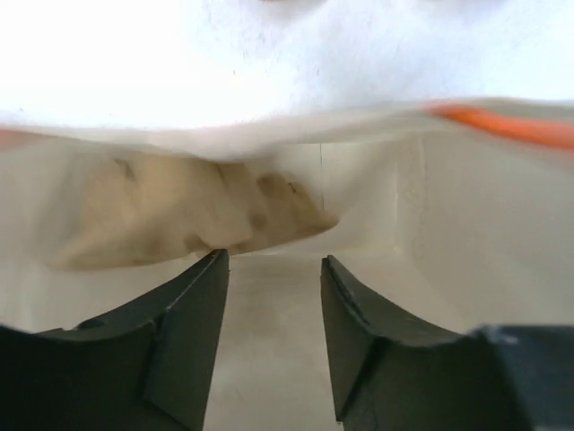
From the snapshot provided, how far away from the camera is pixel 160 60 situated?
30.0 centimetres

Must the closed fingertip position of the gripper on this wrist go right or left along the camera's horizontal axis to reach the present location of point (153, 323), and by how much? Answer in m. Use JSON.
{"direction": "left", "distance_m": 0.023}

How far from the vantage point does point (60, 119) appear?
1.023 ft

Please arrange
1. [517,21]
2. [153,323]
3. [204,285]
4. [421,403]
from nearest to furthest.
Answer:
[421,403], [153,323], [204,285], [517,21]

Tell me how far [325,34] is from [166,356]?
292 millimetres

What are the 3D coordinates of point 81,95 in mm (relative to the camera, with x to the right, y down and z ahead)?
(-180, -109, 307)

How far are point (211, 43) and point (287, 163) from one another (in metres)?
0.12

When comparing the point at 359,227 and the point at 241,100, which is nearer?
the point at 241,100

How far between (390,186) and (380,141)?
1.65 inches

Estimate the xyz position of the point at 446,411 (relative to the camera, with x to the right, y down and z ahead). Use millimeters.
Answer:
(19, 22, 41)

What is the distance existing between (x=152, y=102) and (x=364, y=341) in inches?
11.89

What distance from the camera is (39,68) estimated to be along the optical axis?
0.30 m

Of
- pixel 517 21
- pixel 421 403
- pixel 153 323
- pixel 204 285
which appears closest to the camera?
pixel 421 403

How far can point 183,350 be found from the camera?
8.9 cm

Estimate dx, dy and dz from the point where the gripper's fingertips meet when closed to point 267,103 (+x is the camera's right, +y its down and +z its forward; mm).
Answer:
(-10, -118, 159)

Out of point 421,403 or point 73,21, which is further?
point 73,21

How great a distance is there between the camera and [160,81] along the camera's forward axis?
30.4cm

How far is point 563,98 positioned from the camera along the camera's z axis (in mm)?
305

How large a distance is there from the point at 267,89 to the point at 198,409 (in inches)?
10.34

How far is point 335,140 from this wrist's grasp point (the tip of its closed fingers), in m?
0.19

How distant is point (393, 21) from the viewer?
0.29 meters

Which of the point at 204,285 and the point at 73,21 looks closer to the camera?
the point at 204,285

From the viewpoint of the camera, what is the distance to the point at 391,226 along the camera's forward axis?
0.33 m

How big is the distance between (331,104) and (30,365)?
11.80 inches

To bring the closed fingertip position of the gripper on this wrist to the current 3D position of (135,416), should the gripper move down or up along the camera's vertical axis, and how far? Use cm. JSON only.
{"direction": "down", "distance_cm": 2.1}

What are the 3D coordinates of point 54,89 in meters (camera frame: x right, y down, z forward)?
(-0.203, -0.114, 0.306)

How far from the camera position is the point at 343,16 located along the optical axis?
0.29m
